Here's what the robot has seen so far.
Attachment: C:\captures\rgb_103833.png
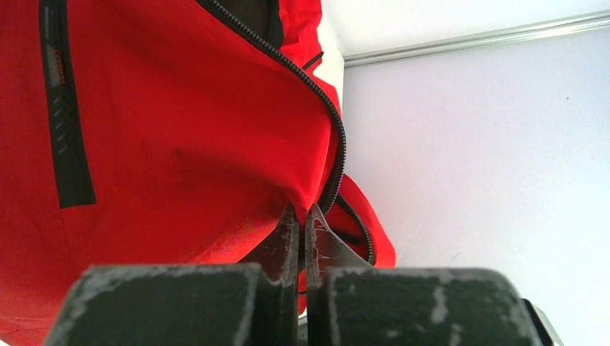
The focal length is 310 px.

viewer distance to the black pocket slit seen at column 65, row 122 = 6.9 inches
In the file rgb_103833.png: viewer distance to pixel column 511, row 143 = 30.1 inches
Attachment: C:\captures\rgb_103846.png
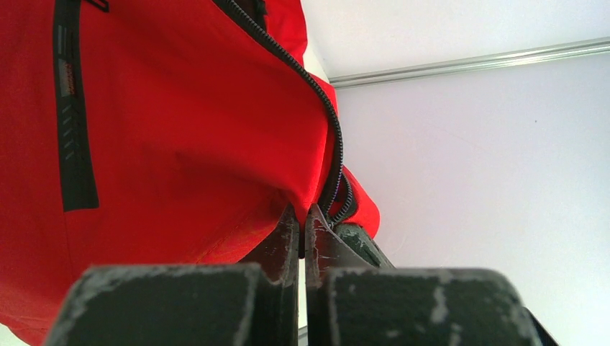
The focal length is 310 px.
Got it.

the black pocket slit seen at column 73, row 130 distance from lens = 7.1 inches
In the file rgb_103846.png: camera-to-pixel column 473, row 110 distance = 33.9 inches
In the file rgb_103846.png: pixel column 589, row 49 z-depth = 31.5 inches
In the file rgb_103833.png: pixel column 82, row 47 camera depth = 7.2 inches
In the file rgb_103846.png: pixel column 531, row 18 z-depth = 29.0 inches
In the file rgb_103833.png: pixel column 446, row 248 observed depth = 30.3 inches
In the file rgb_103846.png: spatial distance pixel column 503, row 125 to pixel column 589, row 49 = 11.2 inches
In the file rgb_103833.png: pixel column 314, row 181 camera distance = 5.4 inches
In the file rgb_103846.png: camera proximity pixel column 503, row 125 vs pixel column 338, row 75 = pixel column 503, row 125
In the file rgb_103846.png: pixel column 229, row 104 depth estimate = 6.7 inches
